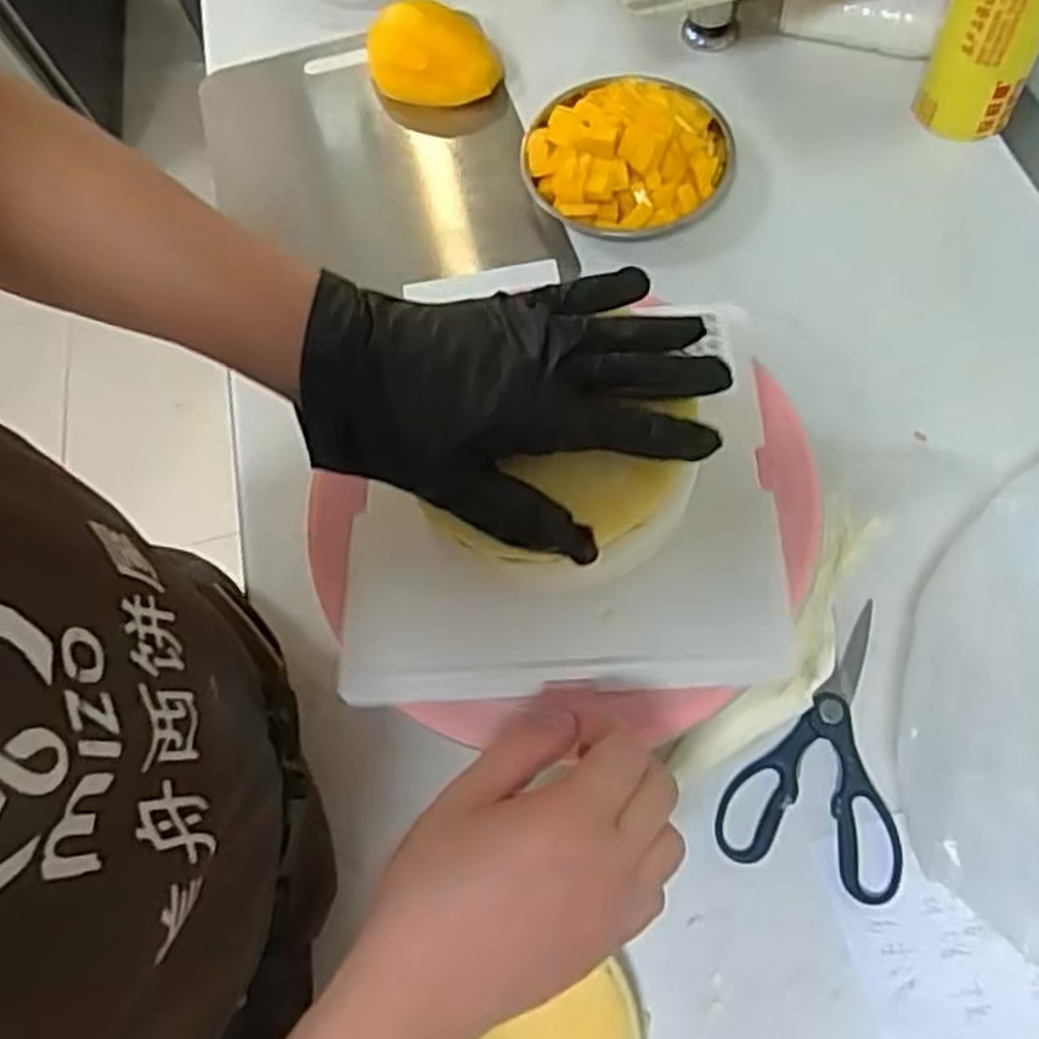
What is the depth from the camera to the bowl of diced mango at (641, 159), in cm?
77.2
